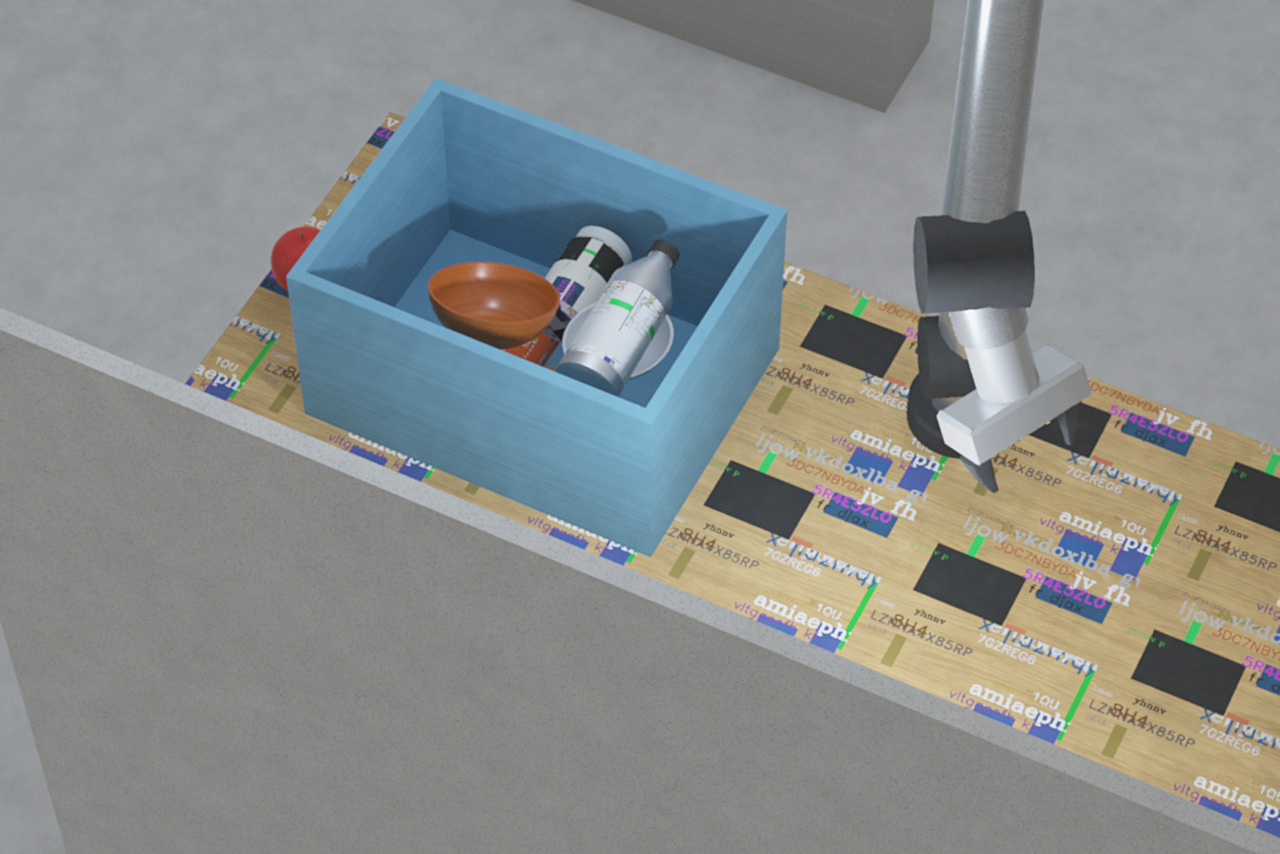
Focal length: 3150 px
> Which is closer: the spot at (x=439, y=570), the jar at (x=584, y=273)?
spot at (x=439, y=570)
> Which is closer: the spot at (x=1047, y=779), the bowl at (x=493, y=302)?
spot at (x=1047, y=779)
> Which is closer: the spot at (x=558, y=322), the spot at (x=947, y=123)?
spot at (x=558, y=322)
> Checking: how far is the bottle at (x=622, y=322) from my camera right now? Measure in centimeters. Roughly is fine. Just the number.
308
> Estimate the distance between the camera and the spot at (x=390, y=343). Measure in centimeters. Roughly is fine. Just the number.
308
